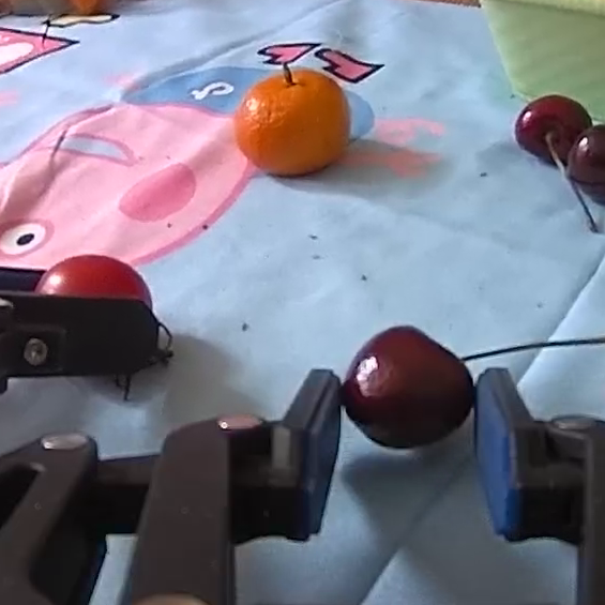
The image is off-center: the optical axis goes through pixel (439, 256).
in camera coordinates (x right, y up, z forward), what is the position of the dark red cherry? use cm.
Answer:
(0.0, -3.3, 14.2)
